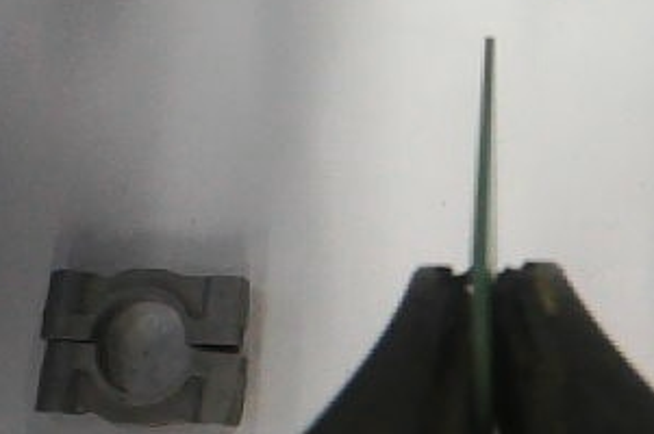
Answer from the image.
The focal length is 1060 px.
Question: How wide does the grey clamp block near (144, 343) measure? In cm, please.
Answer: 5.1

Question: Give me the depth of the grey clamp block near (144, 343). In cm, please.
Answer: 29.1

